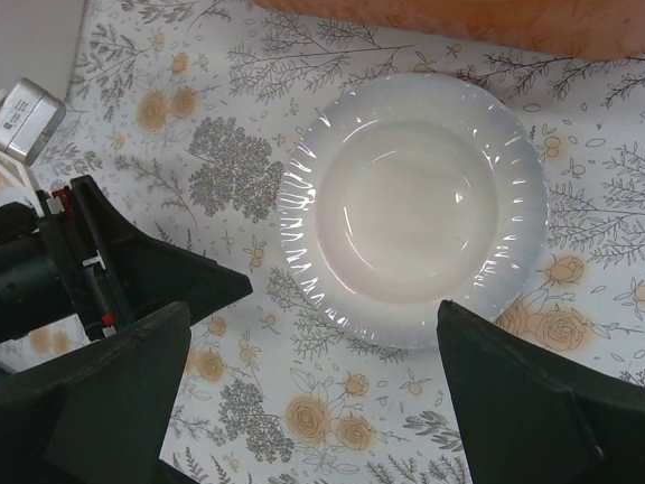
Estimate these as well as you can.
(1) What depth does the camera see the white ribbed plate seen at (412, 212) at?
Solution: 31.7 centimetres
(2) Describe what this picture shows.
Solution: A shiny white plate with a ribbed rim sits on a floral-patterned tablecloth, with black gripper parts and another robot arm at the edges.
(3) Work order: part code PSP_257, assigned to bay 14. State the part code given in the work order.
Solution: The part code is PSP_257.
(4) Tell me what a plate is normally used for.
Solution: Serving or holding food
